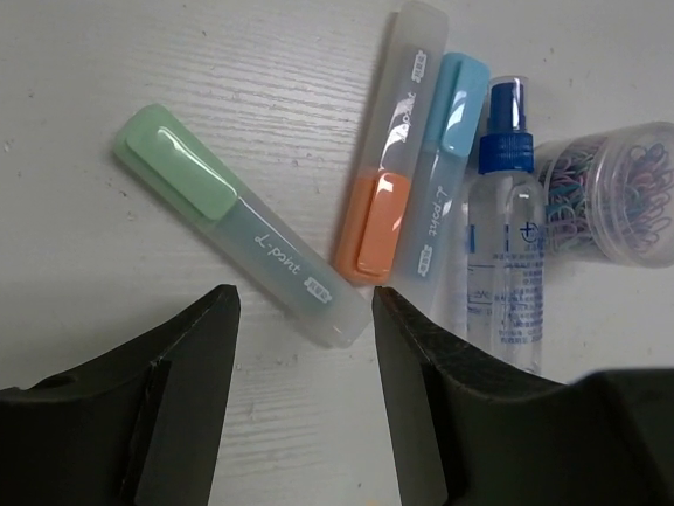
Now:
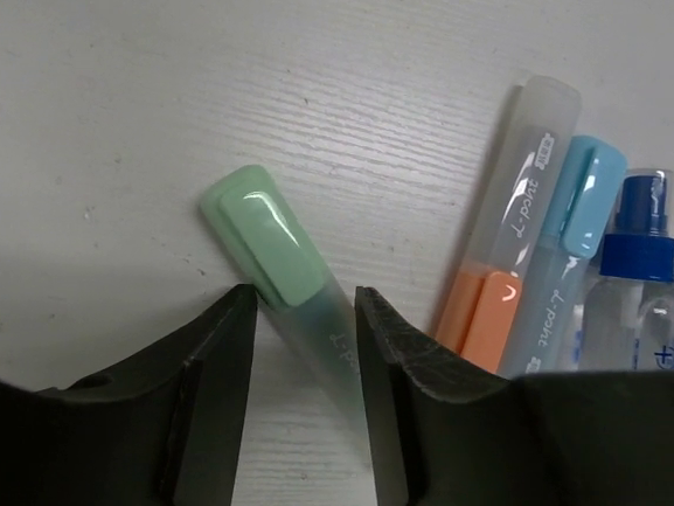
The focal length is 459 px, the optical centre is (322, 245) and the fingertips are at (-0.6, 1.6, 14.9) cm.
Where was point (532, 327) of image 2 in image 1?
[422, 220]
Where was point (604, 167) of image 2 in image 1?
[470, 77]
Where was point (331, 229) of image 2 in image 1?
[239, 149]
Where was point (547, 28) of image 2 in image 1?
out of view
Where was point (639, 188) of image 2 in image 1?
[503, 94]
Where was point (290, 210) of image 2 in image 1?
[196, 138]
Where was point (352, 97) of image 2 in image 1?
[246, 29]
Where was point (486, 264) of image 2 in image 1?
[377, 168]
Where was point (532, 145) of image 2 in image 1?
[408, 62]
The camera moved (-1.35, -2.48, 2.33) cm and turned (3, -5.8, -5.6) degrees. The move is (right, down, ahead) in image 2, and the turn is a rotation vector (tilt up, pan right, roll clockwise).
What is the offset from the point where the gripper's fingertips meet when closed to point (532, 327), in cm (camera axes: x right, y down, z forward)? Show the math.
In image 1: (422, 220)
Lens distortion: small
With the camera's turn undone = (422, 220) rotated by (-3, 5.8, 5.6) degrees = (473, 256)
Shift in y = 256 - 327 = -71 px
Pixels from centre = 256 - 245 = 11 px
Depth = (focal length * move down - pixels from centre * move ahead) / shift = (459 * (-2.48) - 11 * 2.33) / (-71) = (-1138.32 - 25.63) / (-71) = -1163.95 / (-71) = 16.4 cm
Right of the camera = (x - centre x) * depth / focal length = (532 - 322) * 16.4 / 459 = 7.5 cm
Down from the camera = (y - centre y) * depth / focal length = (327 - 245) * 16.4 / 459 = 2.9 cm
Offset = (right, down, depth) - fingertips = (7.5, 2.9, 16.4) - (-0.6, 1.6, 14.9) = (8.1, 1.3, 1.5) cm
If I closed now, would that point be between the fingertips? no
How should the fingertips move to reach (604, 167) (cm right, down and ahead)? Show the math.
In image 1: (470, 77)
Lens distortion: small
With the camera's turn undone = (470, 77) rotated by (-3, 5.8, 5.6) degrees = (535, 115)
Shift in x = 535 - 604 = -69 px
Pixels from centre = 535 - 322 = 213 px
Depth = (focal length * move right - pixels from centre * move ahead) / shift = (459 * (-1.35) - 213 * 2.33) / (-69) = (-619.65 - 496.29) / (-69) = -1115.94 / (-69) = 16.2 cm
Right of the camera ~ 10.1 cm
Down from the camera ~ -2.8 cm
Offset = (right, down, depth) - fingertips = (10.1, -2.8, 16.2) - (-0.6, 1.6, 14.9) = (10.7, -4.4, 1.3) cm
If I closed now, would that point be between the fingertips? no
